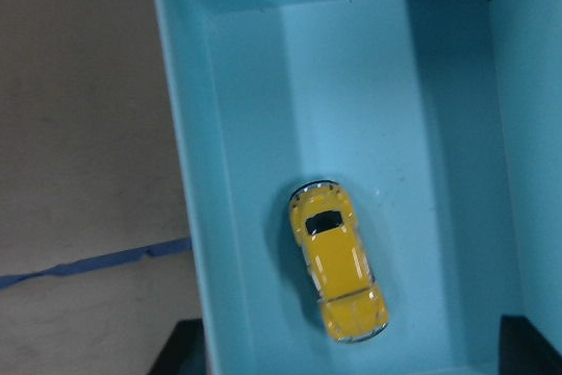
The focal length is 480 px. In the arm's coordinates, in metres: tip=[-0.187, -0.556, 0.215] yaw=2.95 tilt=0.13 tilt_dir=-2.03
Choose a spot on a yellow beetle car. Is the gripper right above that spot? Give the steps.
Yellow beetle car: at (337, 258)
Going straight down, the gripper lands at: (323, 247)
Gap right in the picture ≈ 0.010 m
Gap up in the picture ≈ -0.007 m
Picture right, in the arm's axes = (cos(yaw), sin(yaw)) = (cos(2.95), sin(2.95)) = (-0.982, 0.190)
Picture up, in the arm's axes = (-sin(yaw), cos(yaw)) = (-0.190, -0.982)
Move = gap right × picture right + gap up × picture up = 0.010 × (-0.982, 0.190) + (-0.007) × (-0.190, -0.982) = (-0.008, 0.009) m
New position = tip + move = (-0.187, -0.556) + (-0.008, 0.009) = (-0.195, -0.547) m
Length of the move = √((-0.008)² + 0.009²) = 0.012 m
Lined up (within 0.02 m)? 0.012 < 0.02, so yes
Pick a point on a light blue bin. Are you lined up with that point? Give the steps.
Light blue bin: at (179, 113)
Going straight down, the gripper lands at: (323, 247)
Gap right in the picture ≈ -0.083 m
Gap up in the picture ≈ 0.087 m
Picture right, in the arm's axes = (cos(yaw), sin(yaw)) = (cos(2.95), sin(2.95)) = (-0.982, 0.190)
Picture up, in the arm's axes = (-sin(yaw), cos(yaw)) = (-0.190, -0.982)
Move = gap right × picture right + gap up × picture up = -0.083 × (-0.982, 0.190) + 0.087 × (-0.190, -0.982) = (0.065, -0.101) m
New position = tip + move = (-0.187, -0.556) + (0.065, -0.101) = (-0.122, -0.657) m
Length of the move = √(0.065² + (-0.101)²) = 0.120 m
Lined up (within 0.02 m)? 0.120 ≥ 0.02, so no
